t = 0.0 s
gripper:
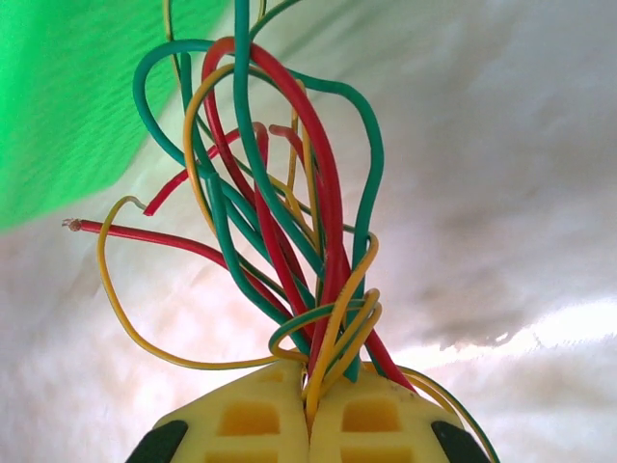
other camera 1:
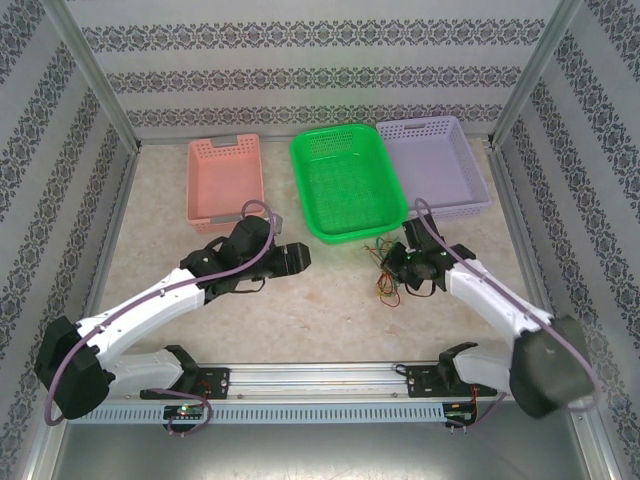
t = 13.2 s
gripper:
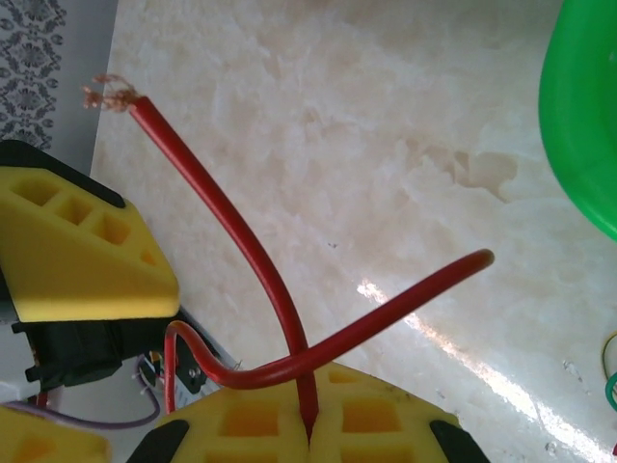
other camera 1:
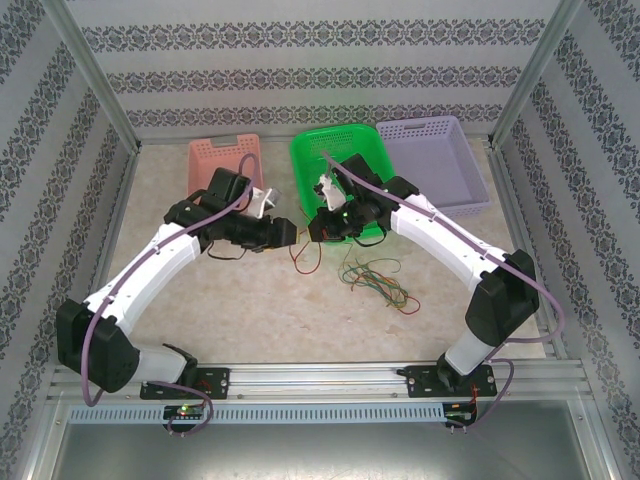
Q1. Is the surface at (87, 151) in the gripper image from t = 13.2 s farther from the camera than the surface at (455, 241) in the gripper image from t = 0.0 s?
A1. yes

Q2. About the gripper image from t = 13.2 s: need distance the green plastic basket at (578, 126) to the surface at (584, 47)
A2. 2.6 centimetres

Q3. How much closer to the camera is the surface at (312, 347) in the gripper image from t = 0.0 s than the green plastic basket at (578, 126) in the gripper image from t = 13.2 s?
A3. 5.3 centimetres

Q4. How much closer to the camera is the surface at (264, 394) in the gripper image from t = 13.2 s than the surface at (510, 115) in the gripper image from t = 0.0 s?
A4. 4.6 centimetres

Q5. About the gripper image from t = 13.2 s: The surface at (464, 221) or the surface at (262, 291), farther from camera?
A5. the surface at (262, 291)

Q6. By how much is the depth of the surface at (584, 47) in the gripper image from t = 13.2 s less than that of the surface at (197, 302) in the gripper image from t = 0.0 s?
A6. 8.9 centimetres

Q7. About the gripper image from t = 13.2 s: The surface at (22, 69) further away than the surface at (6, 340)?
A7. yes

